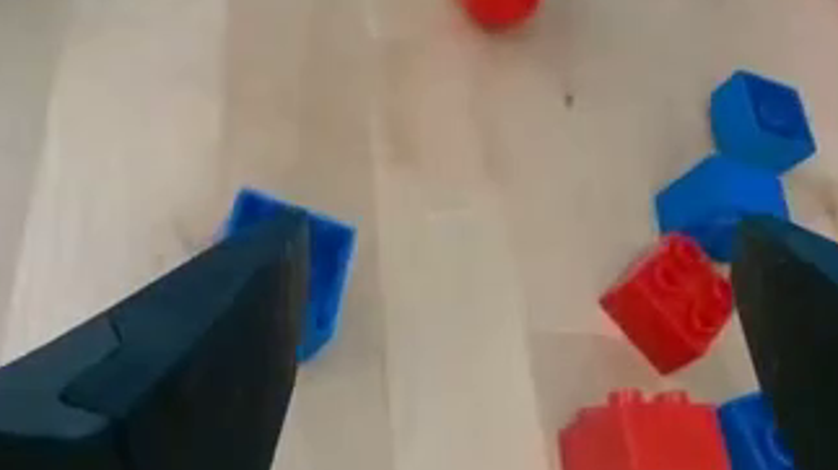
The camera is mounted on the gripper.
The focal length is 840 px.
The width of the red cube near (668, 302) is 37 millimetres.
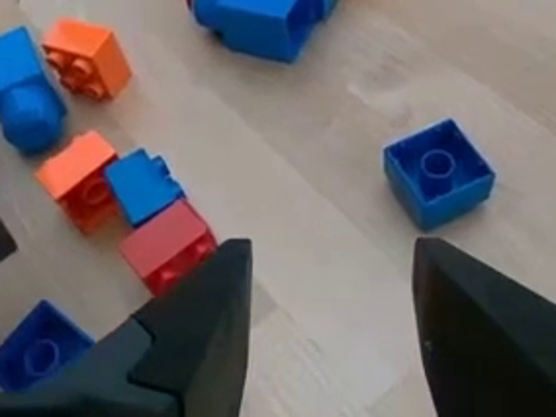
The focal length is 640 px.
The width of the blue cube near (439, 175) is 36 millimetres.
